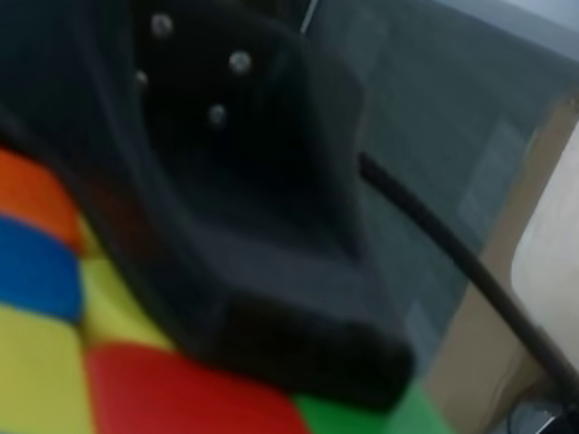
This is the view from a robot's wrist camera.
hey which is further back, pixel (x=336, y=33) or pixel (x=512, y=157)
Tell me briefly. I'd go with pixel (x=336, y=33).
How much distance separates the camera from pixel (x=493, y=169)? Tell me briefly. 2.11 m or so.
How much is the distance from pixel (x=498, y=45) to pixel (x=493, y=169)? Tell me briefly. approx 0.31 m
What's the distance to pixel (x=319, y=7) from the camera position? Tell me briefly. I'd say 3.58 m.
